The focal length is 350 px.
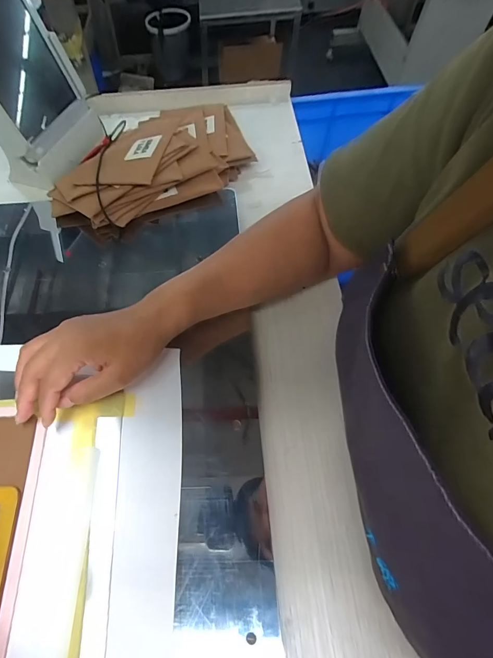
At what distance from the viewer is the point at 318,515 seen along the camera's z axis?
0.958ft

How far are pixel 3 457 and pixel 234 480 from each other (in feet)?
1.395

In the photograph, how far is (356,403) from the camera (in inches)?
9.89

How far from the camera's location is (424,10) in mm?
1623

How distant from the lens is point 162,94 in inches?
24.69

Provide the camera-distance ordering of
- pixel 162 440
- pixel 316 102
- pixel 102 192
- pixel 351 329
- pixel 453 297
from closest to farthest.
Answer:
1. pixel 453 297
2. pixel 351 329
3. pixel 162 440
4. pixel 102 192
5. pixel 316 102

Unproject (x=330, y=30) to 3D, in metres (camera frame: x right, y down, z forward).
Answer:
(0.461, -1.749, 2.327)

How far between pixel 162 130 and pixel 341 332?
440 millimetres

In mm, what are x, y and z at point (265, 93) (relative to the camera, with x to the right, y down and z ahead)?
(23, -397, 644)

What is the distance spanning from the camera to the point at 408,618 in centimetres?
21.5

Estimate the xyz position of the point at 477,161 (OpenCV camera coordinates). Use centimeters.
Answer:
(12.6, -9.2, 22.8)

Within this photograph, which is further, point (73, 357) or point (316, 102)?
point (316, 102)

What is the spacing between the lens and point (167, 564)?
0.277 metres

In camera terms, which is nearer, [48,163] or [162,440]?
[162,440]

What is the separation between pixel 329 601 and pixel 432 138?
342 millimetres

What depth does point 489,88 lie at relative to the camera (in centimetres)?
23.7

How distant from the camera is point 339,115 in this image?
2.517 feet

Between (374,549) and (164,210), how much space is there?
1.395 feet

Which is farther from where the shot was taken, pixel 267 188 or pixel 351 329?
pixel 267 188

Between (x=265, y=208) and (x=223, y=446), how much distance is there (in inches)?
16.43

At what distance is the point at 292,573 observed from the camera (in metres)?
0.269

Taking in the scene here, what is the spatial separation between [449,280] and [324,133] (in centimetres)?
66.7

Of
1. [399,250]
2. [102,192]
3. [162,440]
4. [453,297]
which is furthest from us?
[102,192]
